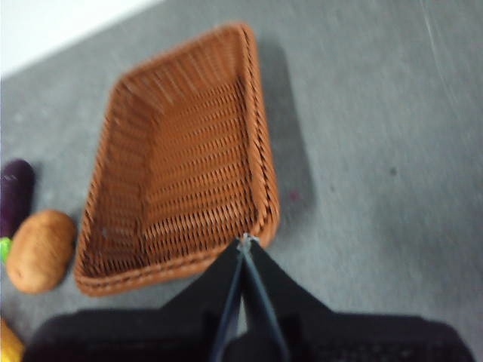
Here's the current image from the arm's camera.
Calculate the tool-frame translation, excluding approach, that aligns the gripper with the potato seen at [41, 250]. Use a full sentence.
Aligning the claw with the potato seen at [41, 250] in the end effector's frame takes 21.3 cm left and 12.4 cm down.
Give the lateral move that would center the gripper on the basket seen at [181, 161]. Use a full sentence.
In the left-right direction, the basket seen at [181, 161] is displaced from the claw by 7.6 cm left.
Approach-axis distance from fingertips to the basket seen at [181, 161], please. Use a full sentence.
Looking down the gripper's axis, the fingertips are behind the basket seen at [181, 161] by 25.9 cm.
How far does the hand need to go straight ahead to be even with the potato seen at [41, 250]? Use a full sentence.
The forward distance from the fingertips along the tool axis to the potato seen at [41, 250] is 19.0 cm.
